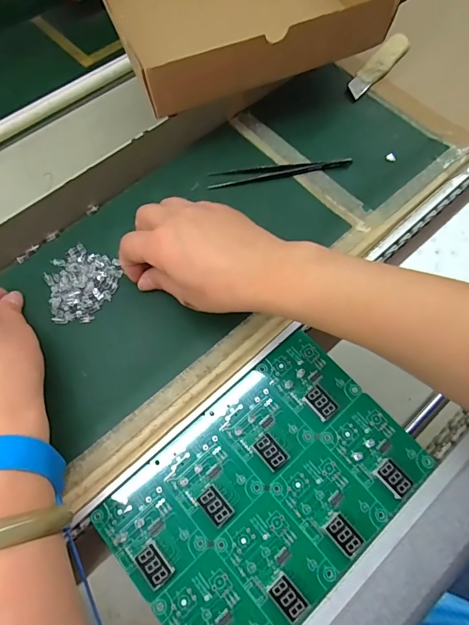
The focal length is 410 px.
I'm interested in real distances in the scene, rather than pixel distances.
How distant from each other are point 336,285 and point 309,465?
0.136 m

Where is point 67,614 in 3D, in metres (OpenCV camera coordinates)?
(-0.084, 0.152, 0.207)

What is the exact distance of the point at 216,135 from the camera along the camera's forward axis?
0.416m

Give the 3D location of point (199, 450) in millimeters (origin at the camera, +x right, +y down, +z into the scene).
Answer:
(-25, 101, 298)

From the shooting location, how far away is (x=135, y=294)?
33.5 centimetres

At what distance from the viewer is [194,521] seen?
11.05 inches

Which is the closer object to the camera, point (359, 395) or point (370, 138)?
point (359, 395)

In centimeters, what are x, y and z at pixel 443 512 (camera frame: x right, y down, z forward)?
(14.0, 13.4, 27.5)

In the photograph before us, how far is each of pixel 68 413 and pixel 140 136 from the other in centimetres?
23.1

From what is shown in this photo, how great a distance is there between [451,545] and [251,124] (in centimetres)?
39.2

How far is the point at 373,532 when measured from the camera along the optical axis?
278 mm

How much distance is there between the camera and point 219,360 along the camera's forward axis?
0.311 metres

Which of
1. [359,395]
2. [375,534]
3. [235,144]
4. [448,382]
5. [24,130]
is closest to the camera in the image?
[448,382]

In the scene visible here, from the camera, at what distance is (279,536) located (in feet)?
0.908

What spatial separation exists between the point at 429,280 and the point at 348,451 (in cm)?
13.7

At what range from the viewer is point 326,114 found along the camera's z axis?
1.438 ft

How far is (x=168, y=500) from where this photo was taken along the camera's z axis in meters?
0.285

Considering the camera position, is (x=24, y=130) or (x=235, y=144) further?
(x=24, y=130)

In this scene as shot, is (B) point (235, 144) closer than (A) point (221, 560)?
No

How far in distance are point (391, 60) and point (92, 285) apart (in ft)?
1.290

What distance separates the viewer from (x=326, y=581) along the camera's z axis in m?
0.267

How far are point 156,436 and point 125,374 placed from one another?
0.055 m

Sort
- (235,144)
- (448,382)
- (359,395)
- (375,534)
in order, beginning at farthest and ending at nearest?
1. (235,144)
2. (359,395)
3. (375,534)
4. (448,382)
